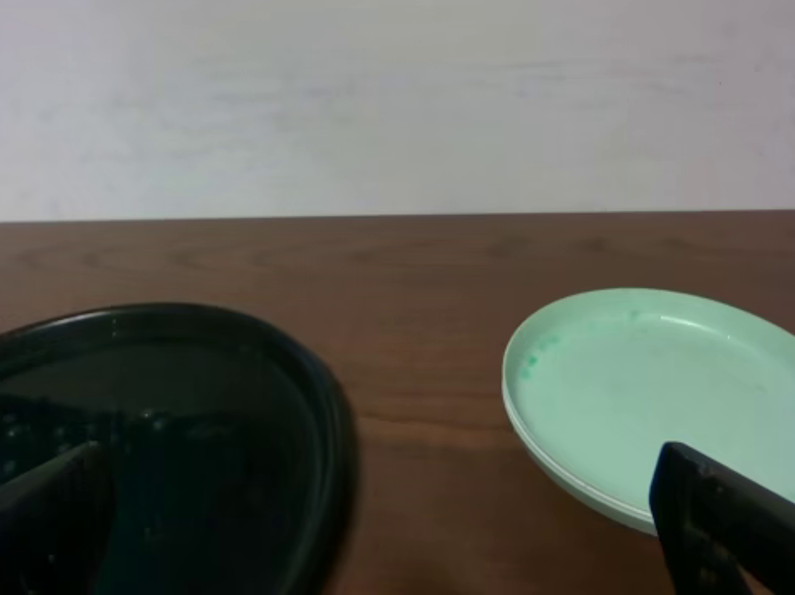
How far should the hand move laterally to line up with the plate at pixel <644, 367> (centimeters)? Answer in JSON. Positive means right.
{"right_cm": 17.2}
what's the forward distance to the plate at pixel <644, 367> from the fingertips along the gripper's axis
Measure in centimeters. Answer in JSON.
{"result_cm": 22.5}
